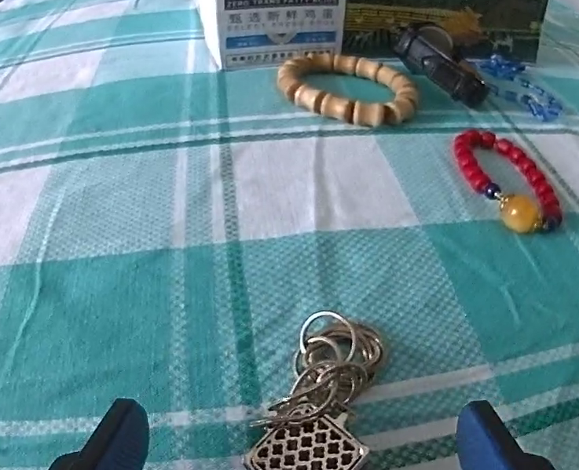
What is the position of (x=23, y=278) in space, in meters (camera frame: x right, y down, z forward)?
(-0.103, 0.015, 0.168)

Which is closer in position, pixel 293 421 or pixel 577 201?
pixel 293 421

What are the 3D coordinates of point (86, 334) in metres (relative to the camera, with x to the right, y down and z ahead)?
(-0.068, 0.032, 0.151)

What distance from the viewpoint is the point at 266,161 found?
0.230 metres

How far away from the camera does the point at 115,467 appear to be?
0.283 feet

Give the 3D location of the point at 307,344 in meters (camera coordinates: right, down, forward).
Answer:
(0.006, 0.034, 0.149)

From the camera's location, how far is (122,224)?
193 millimetres

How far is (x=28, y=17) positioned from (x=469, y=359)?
572 millimetres

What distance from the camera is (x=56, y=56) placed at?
35.1 cm

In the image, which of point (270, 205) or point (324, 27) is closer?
point (270, 205)

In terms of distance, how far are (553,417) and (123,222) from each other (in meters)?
0.177

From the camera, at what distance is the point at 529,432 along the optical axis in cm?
12.6

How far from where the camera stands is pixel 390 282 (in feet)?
0.568

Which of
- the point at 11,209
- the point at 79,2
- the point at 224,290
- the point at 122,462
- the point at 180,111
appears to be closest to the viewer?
the point at 122,462

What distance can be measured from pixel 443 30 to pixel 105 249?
0.259 metres

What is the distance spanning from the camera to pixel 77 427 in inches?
4.91

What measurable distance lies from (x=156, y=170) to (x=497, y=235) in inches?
6.16

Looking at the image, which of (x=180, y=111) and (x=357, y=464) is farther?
(x=180, y=111)

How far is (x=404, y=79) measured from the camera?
281mm

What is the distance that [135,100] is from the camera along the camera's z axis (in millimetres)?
280

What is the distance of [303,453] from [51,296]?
0.107 meters

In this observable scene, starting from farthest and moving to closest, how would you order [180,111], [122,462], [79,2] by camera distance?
[79,2] → [180,111] → [122,462]

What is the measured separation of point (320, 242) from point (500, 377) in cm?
8.3
